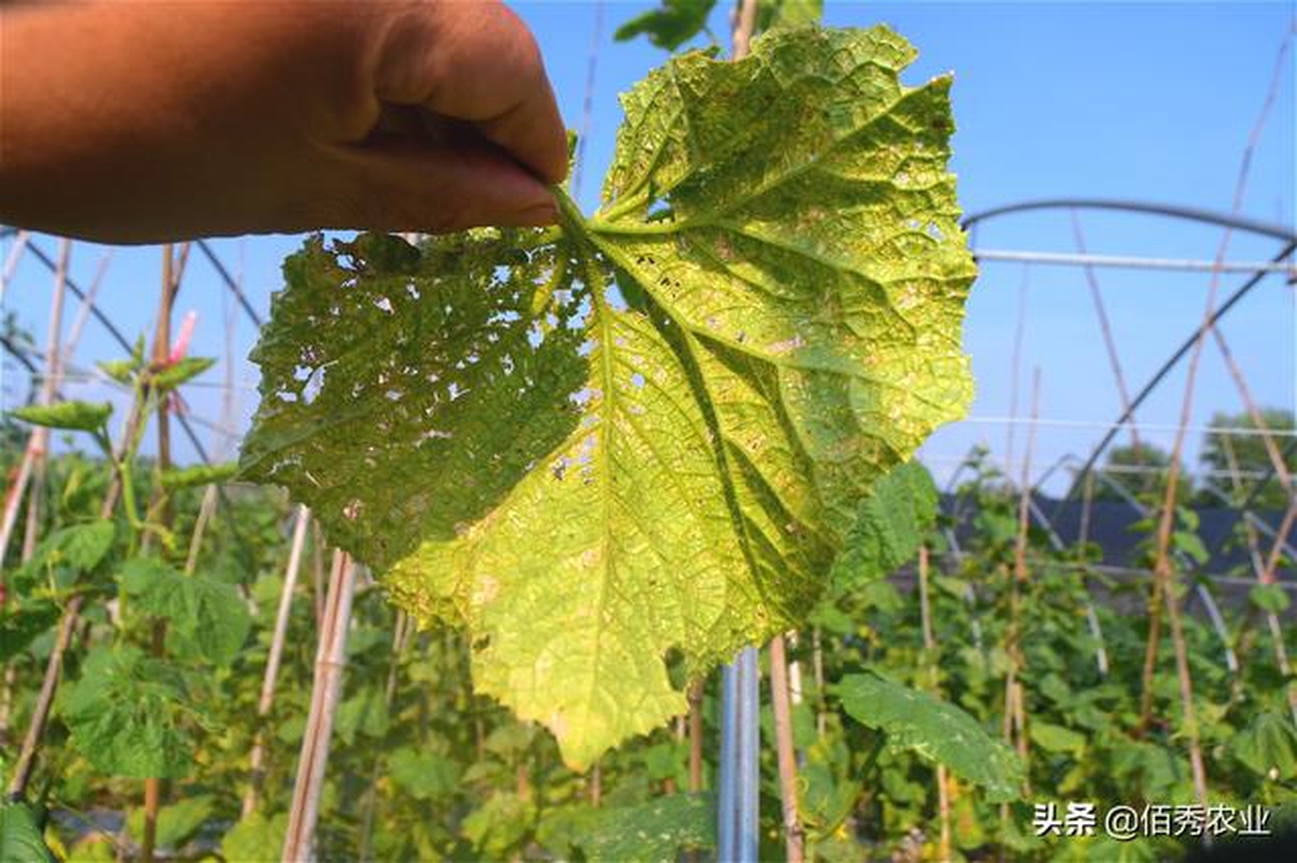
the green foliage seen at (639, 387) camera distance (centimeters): 44.5
